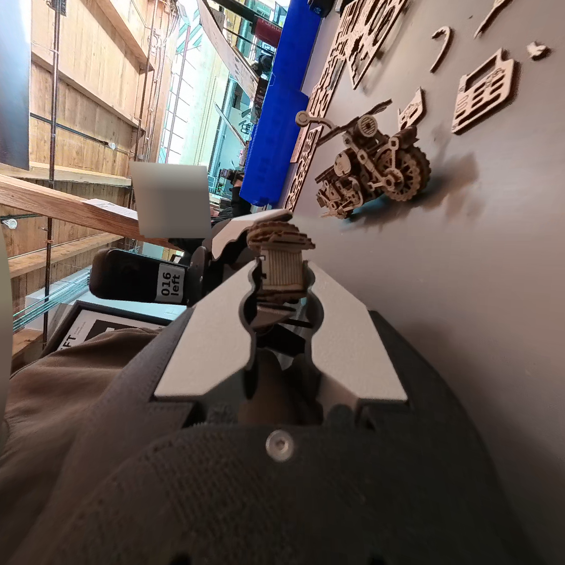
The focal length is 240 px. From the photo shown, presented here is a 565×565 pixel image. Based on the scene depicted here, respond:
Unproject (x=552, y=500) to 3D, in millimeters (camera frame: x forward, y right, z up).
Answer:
(72, 82, -66)

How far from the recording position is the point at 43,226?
3.407m

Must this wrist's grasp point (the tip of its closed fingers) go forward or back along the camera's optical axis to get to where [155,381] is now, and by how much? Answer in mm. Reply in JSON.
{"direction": "back", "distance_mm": 86}

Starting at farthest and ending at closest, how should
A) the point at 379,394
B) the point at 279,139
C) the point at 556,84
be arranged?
the point at 279,139 > the point at 556,84 > the point at 379,394

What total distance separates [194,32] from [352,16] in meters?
6.758

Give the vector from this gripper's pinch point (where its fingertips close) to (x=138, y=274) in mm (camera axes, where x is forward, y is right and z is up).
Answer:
(65, -133, -8)

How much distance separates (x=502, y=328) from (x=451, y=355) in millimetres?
24

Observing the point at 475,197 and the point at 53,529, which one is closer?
the point at 53,529

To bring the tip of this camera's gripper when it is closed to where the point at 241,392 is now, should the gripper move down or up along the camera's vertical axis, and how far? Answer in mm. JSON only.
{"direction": "down", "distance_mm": 48}

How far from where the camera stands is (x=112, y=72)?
4.036 m

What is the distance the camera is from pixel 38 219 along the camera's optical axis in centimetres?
328.0

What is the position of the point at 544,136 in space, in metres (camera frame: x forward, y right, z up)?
(0.097, 0.107, 0.060)

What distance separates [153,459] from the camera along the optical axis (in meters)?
0.048

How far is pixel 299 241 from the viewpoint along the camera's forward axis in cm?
14.1

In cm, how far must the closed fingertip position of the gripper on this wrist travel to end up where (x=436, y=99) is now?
15.4

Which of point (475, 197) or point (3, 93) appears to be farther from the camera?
point (3, 93)

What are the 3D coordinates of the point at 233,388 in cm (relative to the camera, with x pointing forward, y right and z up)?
(6.9, -1.4, -3.1)

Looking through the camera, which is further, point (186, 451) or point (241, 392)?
point (241, 392)

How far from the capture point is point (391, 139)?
0.138 metres

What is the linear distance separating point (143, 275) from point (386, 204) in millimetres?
222

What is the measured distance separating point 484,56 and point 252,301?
18.9 centimetres

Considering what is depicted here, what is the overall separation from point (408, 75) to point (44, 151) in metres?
4.715

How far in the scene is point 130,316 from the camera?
0.770 meters

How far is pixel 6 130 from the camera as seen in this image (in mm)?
1691

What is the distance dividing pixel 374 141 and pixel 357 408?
166 millimetres

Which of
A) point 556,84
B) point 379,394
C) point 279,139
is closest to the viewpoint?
point 379,394

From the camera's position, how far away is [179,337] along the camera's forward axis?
81 mm
